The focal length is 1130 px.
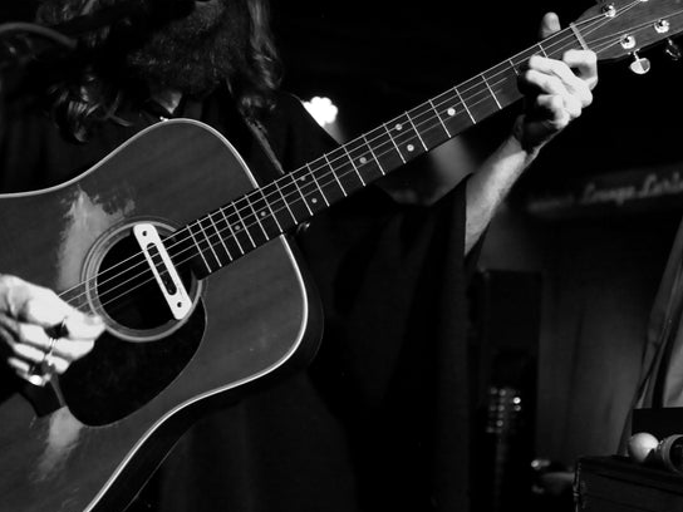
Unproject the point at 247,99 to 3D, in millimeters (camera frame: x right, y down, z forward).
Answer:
(-210, -351, 2516)

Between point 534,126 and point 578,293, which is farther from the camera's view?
point 578,293

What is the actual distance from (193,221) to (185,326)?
218mm

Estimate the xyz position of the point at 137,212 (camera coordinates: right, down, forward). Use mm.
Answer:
(-422, -90, 2333)

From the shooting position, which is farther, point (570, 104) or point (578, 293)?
point (578, 293)

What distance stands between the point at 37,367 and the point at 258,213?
0.52 metres

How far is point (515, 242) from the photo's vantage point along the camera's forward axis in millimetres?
12029

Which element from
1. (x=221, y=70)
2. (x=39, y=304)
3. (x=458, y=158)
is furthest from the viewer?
(x=458, y=158)

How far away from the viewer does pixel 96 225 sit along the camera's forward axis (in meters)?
2.32

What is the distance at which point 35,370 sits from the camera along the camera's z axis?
2.11 meters

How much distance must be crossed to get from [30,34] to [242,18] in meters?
0.93

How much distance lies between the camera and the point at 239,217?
2270mm

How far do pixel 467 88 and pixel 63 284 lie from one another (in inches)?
35.8

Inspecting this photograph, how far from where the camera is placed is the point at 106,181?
2348mm

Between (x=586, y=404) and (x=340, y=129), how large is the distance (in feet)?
12.9

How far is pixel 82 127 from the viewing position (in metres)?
2.41

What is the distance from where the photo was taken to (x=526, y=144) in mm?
2268

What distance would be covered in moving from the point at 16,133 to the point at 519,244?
996 cm

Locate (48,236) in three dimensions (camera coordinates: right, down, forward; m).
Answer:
(-0.60, -0.04, 2.32)

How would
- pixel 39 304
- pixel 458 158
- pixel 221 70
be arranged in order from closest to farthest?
pixel 39 304 → pixel 221 70 → pixel 458 158

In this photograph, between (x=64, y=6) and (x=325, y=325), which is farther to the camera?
(x=64, y=6)

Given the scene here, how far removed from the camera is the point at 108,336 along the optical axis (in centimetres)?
224

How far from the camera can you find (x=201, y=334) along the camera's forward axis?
2.23 metres
